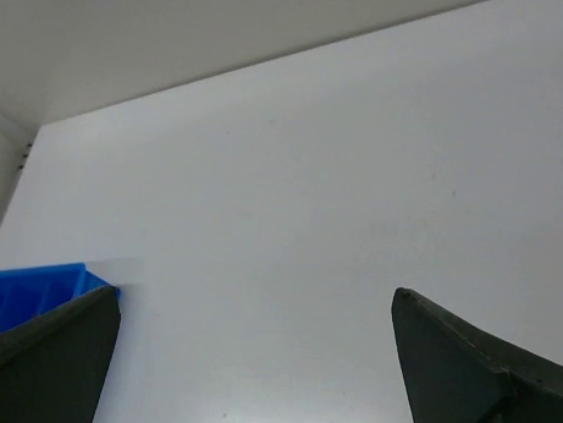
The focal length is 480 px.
From the look of it, the surface at (36, 219) is 88.2 centimeters from the camera.
Of the surface at (292, 235) and the surface at (191, 187), the one sitting further away is the surface at (191, 187).
The Euclidean distance from the surface at (75, 202) to the surface at (191, 187) measures 25.2 centimeters.
Measured from the camera, the surface at (75, 202) is 86.3 centimeters away.
In this image, the depth of the surface at (15, 53) is roughly 87.8 centimeters.
